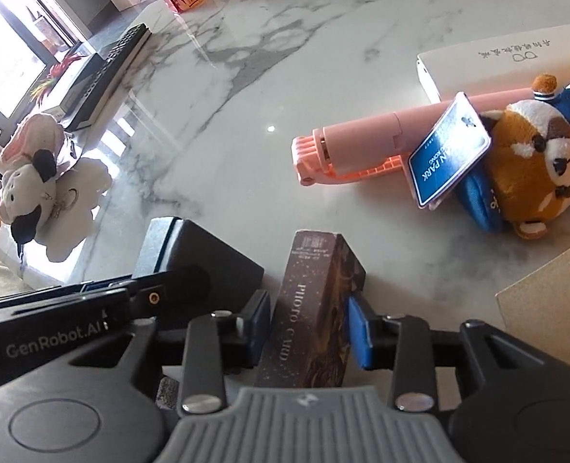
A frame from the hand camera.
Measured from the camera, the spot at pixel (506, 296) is 14.1 cm away.
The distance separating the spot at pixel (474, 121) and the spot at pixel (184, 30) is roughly 46.1 cm.
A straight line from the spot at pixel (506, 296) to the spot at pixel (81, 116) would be 52.1 cm long.
